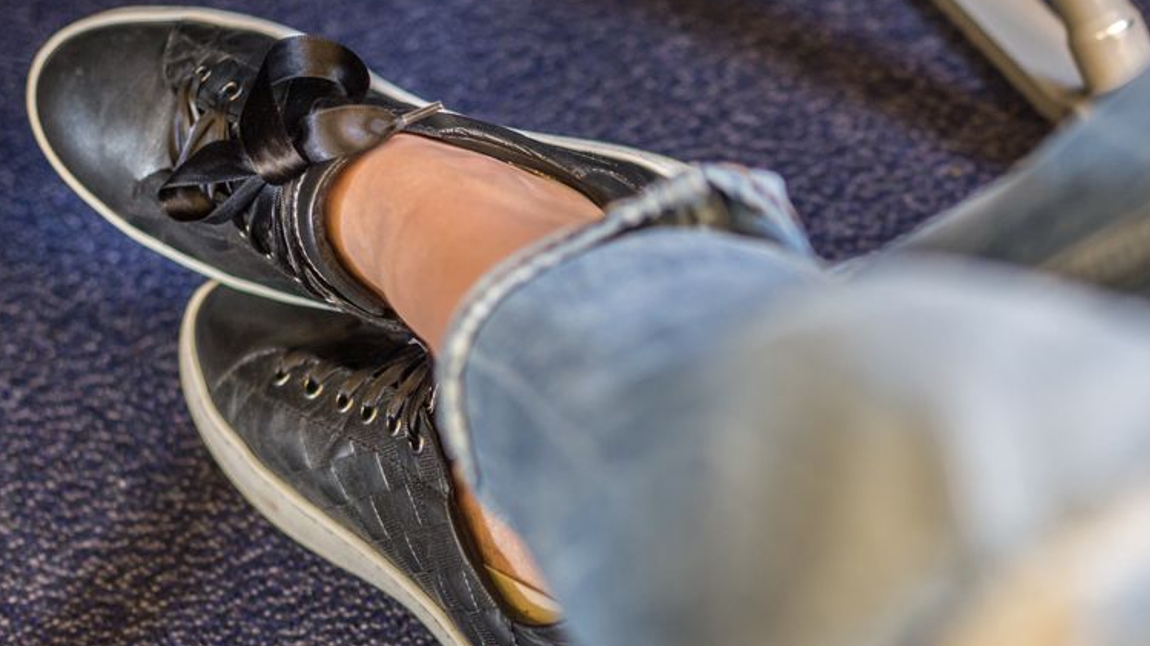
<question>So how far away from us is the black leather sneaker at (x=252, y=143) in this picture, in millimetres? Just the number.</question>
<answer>1010</answer>
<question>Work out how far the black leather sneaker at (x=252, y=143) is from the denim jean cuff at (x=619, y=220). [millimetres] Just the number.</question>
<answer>323</answer>
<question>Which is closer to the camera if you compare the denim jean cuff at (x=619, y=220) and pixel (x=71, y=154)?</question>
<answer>denim jean cuff at (x=619, y=220)</answer>
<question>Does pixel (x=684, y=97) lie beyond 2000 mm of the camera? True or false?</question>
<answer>False</answer>
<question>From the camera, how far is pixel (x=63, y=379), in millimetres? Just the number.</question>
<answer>1062</answer>
